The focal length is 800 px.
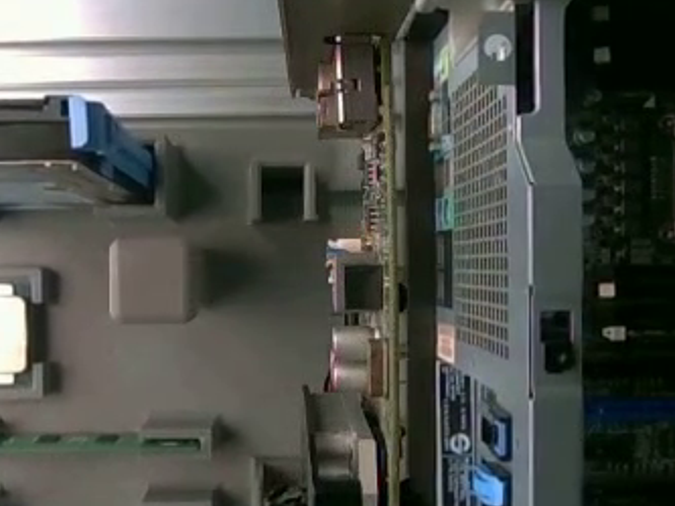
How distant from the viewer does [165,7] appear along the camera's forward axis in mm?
417

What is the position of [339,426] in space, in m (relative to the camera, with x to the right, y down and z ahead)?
(0.000, 0.032, 0.146)

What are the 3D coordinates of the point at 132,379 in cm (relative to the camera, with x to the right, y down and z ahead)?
(-10.6, 6.5, 40.6)

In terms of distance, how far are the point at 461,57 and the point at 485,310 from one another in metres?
0.116

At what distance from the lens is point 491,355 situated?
0.989 feet

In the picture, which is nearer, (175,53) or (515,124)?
(515,124)

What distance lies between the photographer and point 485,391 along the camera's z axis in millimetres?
311

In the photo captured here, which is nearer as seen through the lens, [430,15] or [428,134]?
[430,15]

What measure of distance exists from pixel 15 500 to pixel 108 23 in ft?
0.830

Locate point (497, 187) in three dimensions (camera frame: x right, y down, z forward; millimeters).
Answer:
(59, -24, 296)

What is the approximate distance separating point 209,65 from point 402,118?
0.340ft

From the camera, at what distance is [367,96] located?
0.143 metres

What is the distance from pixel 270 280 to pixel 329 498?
28.5 cm

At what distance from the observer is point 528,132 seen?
0.886 ft

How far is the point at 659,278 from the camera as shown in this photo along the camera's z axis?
0.408 m

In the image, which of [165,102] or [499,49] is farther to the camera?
[165,102]

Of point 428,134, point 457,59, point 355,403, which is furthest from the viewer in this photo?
point 428,134

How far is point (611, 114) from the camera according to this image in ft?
1.340

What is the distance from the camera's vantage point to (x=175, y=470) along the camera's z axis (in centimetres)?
40.6

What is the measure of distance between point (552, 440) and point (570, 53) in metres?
0.224

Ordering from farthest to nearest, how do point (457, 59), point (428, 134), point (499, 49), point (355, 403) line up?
point (428, 134), point (457, 59), point (499, 49), point (355, 403)

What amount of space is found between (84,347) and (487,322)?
0.695ft

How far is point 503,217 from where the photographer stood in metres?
0.287
